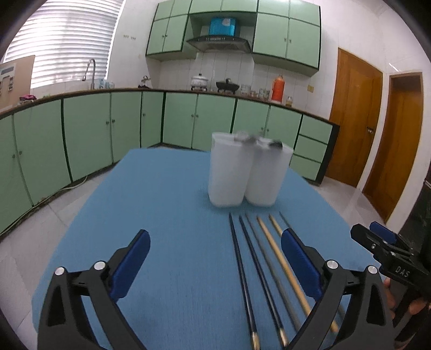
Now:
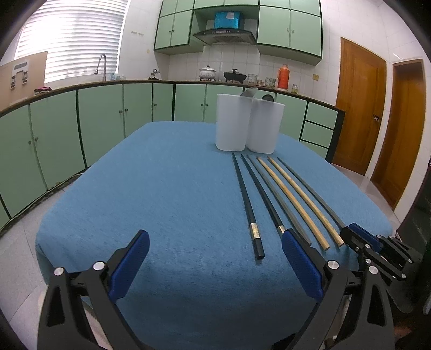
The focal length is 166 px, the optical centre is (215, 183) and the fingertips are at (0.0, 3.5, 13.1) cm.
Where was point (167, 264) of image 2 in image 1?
out of view
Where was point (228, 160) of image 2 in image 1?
[224, 229]
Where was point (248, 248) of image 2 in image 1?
out of view
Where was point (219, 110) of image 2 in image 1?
[214, 155]
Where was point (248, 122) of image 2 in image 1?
[249, 171]
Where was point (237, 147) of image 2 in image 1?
[234, 200]
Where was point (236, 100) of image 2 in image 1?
[237, 149]
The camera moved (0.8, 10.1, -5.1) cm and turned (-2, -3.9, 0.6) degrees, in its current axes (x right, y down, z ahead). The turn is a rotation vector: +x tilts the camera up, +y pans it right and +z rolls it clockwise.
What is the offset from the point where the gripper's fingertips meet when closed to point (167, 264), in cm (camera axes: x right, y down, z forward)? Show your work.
Match in image 1: out of view, so can't triangulate
Depth ≈ 11.9 cm
Right of the camera ≈ -3.9 cm
Down from the camera ≈ 6.6 cm
From the fingertips = (right, down, depth) - fingertips = (-3.9, 6.6, 11.9) - (0.0, 3.5, 13.1) = (-3.9, 3.1, -1.2) cm
Between the fingers? no
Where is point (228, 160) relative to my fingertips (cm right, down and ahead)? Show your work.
Match in image 1: (224, 229)
Lens distortion: small
Without the rotation = (224, 229) rotated by (2, 3.9, -0.6) degrees = (236, 223)
Shift in y = 223 - 160 = 63 px
Pixels from centre = 223 - 183 = 40 px
Depth = (focal length × move down - pixels from centre × move ahead) / shift = (166 × 10.1 - 40 × (-5.1)) / 63 = (1676.6 - (-204)) / 63 = 1880.6 / 63 = 29.9 cm
Right of the camera = (x - centre x) × depth / focal length = (228 - 215) × 29.9 / 166 = 2.3 cm
Down from the camera = (y - centre y) × depth / focal length = (160 - 183) × 29.9 / 166 = -4.1 cm
From the fingertips = (right, down, depth) - fingertips = (2.3, -4.1, 29.9) - (0.0, 3.5, 13.1) = (2.3, -7.6, 16.8) cm
Between the fingers? no
